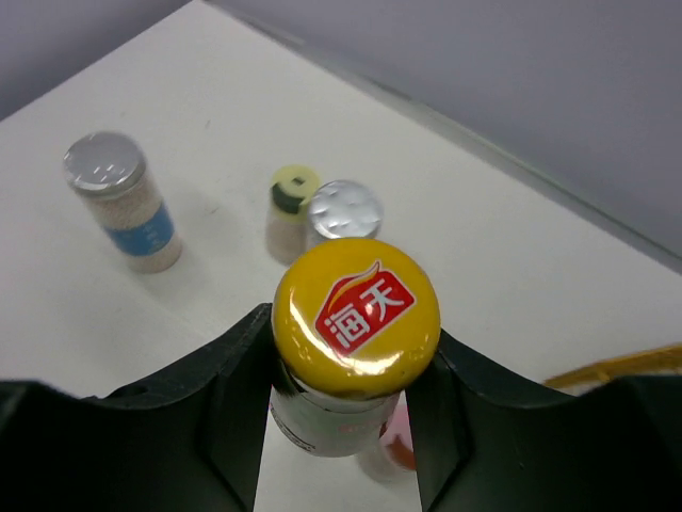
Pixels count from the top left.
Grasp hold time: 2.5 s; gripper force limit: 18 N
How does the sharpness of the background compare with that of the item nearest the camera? The background is blurrier than the item nearest the camera.
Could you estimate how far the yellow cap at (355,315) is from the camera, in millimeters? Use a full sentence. The distance from the camera to the yellow cap at (355,315) is 95 mm.
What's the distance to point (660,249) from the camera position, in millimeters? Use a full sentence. The depth of point (660,249) is 552 mm.
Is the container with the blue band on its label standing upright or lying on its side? Standing upright
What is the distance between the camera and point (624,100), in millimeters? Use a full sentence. The z-distance from the camera to point (624,100) is 456 mm.
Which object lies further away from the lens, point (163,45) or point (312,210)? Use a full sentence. Comparing point (163,45) with point (312,210), the object at greater depth is point (163,45).
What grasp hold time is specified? The specified grasp hold time is 2.5 s.
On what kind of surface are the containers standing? They are standing on a plain white surface.
